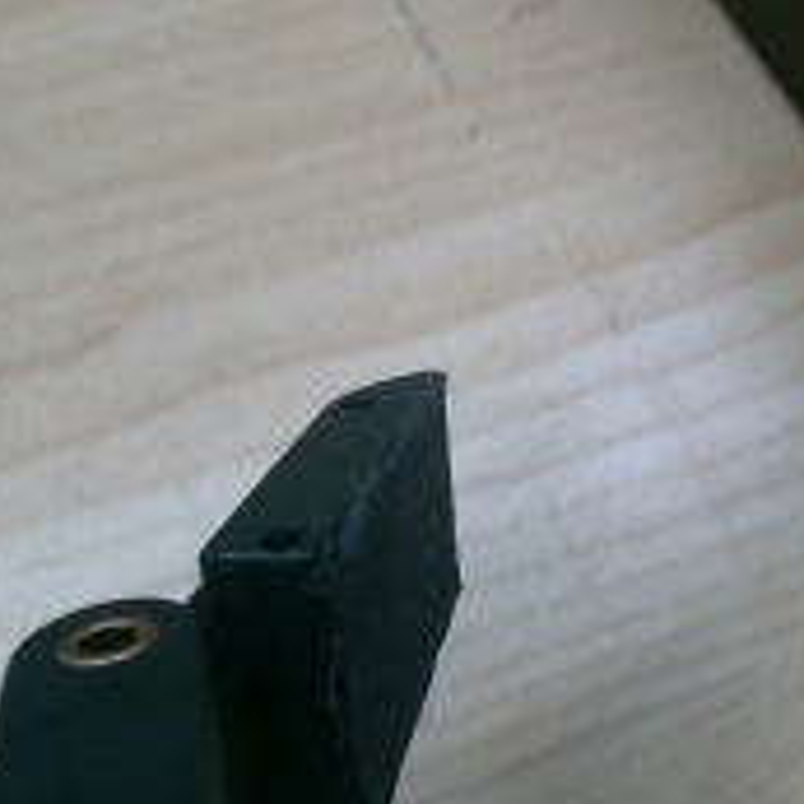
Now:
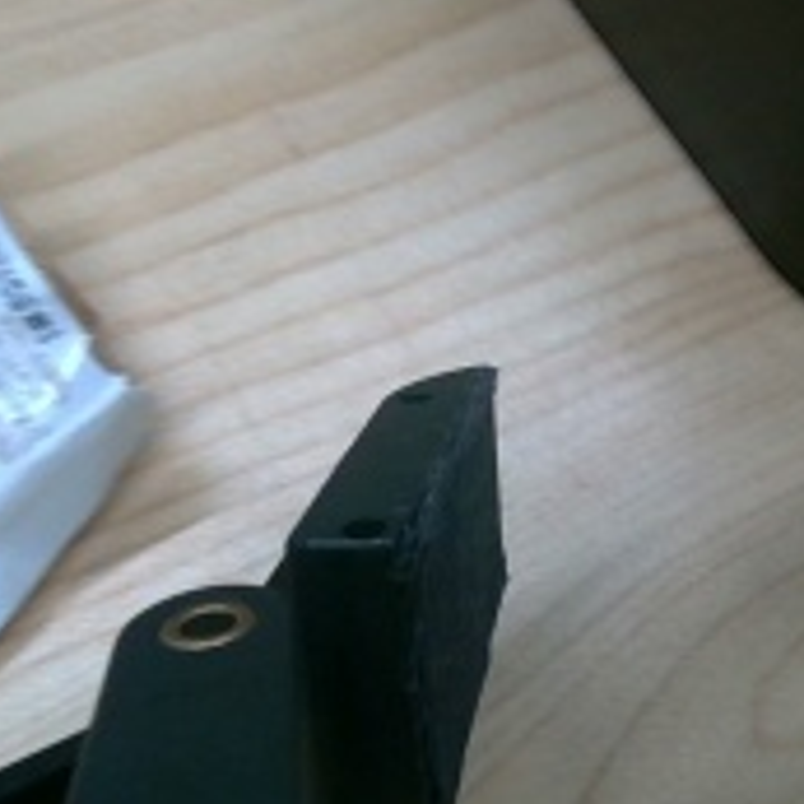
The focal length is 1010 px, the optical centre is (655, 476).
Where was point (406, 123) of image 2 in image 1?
[712, 300]
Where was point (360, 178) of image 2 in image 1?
[674, 352]
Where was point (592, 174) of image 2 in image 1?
out of view
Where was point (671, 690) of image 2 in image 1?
out of view
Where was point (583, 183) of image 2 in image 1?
out of view
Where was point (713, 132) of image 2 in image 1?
out of view
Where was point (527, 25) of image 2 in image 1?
out of view
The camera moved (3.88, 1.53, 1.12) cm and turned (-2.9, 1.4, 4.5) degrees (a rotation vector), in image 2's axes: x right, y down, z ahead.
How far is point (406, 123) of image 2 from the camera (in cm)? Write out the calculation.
In image 1: (712, 300)
Lens distortion: small
Without the rotation = (712, 300) rotated by (2.9, -1.4, -4.5) degrees = (672, 244)
Parallax in x = 672 - 406 = 266 px
Pixels from centre = 672 - 655 = 17 px
Depth = (focal length * move right - pixels from centre * move ahead) / parallax = (1010 * 3.88 - 17 * 1.12) / 266 = (3918.8 - 19.04) / 266 = 3899.76 / 266 = 14.7 cm
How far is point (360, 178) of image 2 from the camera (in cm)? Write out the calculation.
In image 1: (674, 352)
Lens distortion: small
Without the rotation = (674, 352) rotated by (2.9, -1.4, -4.5) degrees = (638, 300)
Parallax in x = 638 - 360 = 278 px
Pixels from centre = 638 - 655 = -17 px
Depth = (focal length * move right - pixels from centre * move ahead) / parallax = (1010 * 3.88 - (-17) * 1.12) / 278 = (3918.8 - (-19.04)) / 278 = 3937.84 / 278 = 14.2 cm
